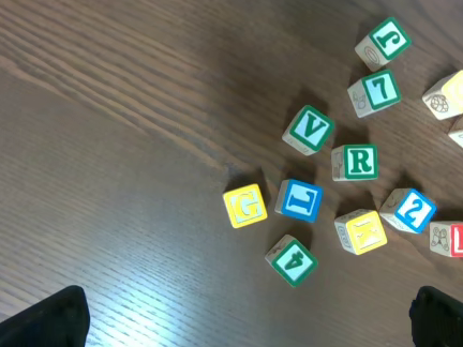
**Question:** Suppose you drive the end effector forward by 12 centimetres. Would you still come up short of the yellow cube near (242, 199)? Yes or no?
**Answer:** yes

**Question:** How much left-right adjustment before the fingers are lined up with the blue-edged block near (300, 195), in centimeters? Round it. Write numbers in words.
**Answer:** right by four centimetres

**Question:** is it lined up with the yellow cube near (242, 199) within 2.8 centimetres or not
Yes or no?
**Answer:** no

